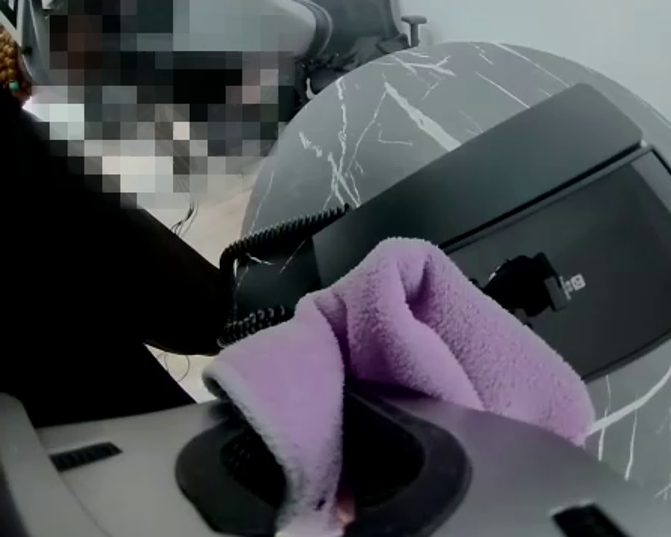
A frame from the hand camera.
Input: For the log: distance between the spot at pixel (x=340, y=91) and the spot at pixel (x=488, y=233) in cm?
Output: In the real scene, the spot at pixel (x=340, y=91) and the spot at pixel (x=488, y=233) are separated by 32.0 cm, point to point.
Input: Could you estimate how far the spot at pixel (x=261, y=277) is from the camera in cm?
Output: The photo places the spot at pixel (x=261, y=277) at a depth of 18.4 cm.
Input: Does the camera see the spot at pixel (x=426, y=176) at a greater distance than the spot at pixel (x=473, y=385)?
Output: yes
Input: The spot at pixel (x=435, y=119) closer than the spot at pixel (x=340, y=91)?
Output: yes
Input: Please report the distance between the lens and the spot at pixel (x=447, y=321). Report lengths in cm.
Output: The spot at pixel (x=447, y=321) has a depth from the camera of 9.6 cm.
